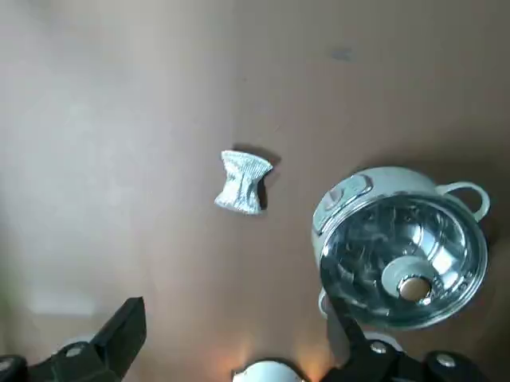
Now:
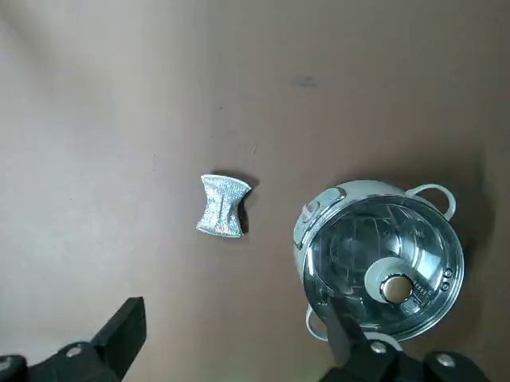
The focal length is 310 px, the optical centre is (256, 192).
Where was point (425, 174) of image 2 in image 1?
[459, 163]
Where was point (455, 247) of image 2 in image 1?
[480, 251]
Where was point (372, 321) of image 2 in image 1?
[384, 306]
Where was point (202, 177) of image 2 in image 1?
[223, 152]
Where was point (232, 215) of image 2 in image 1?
[251, 192]
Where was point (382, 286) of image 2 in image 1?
[400, 286]
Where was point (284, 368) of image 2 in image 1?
[292, 333]
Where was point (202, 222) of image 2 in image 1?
[220, 198]
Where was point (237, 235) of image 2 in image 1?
[256, 212]
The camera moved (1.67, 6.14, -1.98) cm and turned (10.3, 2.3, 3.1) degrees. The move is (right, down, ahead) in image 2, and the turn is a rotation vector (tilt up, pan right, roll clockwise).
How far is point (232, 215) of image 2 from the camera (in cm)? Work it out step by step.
In image 1: (251, 192)
Lens distortion: small
Corrected for the turn = (251, 192) rotated by (-10.3, -2.3, -3.1) degrees = (240, 249)
Parallax in y = 249 - 215 = 34 px
Pixels from centre = 249 - 192 = 57 px
Depth = (focal length · move down - pixels from centre · move ahead) / parallax = (310 · 6.14 - 57 · (-1.98)) / 34 = (1903.4 - (-112.86)) / 34 = 2016.26 / 34 = 59.3 cm
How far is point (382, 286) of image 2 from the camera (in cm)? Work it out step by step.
In image 1: (400, 286)
Lens distortion: small
Corrected for the turn = (400, 286) rotated by (-10.3, -2.3, -3.1) degrees = (401, 340)
Parallax in y = 340 - 286 = 54 px
Pixels from centre = 340 - 192 = 148 px
Depth = (focal length · move down - pixels from centre · move ahead) / parallax = (310 · 6.14 - 148 · (-1.98)) / 54 = (1903.4 - (-293.04)) / 54 = 2196.44 / 54 = 40.7 cm
